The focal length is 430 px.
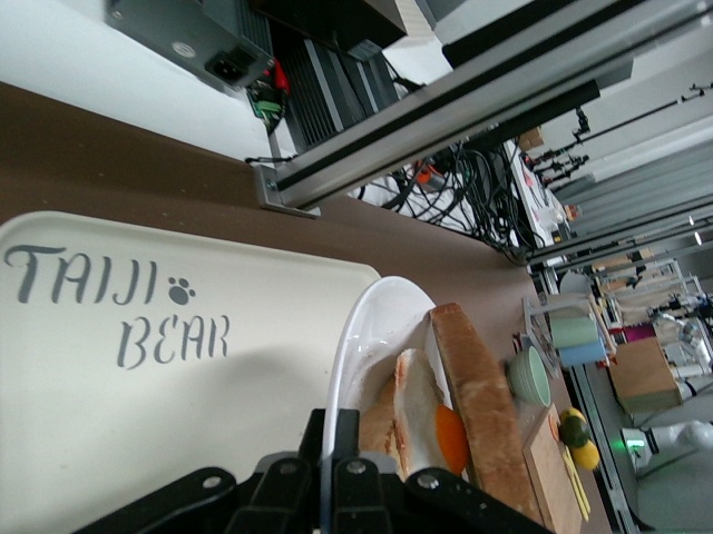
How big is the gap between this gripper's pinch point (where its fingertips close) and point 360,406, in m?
0.04

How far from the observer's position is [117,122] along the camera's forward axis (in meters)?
0.29

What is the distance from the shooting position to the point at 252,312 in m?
0.34

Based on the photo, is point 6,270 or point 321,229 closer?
point 6,270

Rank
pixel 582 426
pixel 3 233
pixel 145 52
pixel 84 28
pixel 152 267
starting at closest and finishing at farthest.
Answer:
pixel 3 233 < pixel 152 267 < pixel 84 28 < pixel 145 52 < pixel 582 426

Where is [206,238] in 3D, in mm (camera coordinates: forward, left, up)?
(317, 113, 24)

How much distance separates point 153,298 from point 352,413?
177mm

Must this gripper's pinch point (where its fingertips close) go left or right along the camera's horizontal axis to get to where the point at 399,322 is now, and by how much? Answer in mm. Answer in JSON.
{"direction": "right", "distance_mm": 32}

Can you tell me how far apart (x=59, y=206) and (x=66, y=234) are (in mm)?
18

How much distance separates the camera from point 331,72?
0.48 meters

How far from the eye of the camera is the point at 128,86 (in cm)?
31.5

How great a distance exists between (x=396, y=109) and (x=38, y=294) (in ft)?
0.90

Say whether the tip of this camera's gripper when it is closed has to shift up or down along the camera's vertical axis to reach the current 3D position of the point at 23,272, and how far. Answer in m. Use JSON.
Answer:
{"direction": "up", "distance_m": 0.062}

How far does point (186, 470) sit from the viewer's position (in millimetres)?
255

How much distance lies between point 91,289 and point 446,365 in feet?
0.66

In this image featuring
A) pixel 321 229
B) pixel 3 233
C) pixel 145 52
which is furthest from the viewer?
pixel 321 229

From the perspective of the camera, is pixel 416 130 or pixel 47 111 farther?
pixel 416 130

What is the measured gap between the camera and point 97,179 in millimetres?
268

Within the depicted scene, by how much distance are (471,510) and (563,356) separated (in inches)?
45.91

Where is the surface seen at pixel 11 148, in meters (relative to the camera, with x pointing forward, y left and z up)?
(0.233, 0.190, 0.067)

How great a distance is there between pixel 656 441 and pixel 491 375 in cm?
282.3

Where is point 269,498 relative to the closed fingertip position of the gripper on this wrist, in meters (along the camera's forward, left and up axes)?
(-0.062, 0.011, 0.008)

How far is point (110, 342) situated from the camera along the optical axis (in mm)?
243

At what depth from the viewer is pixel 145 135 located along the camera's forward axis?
30.9 cm

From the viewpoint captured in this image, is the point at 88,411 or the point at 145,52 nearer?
the point at 88,411

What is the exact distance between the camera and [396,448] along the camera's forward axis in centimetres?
17.8

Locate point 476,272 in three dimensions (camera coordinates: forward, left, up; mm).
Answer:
(914, -246, 0)
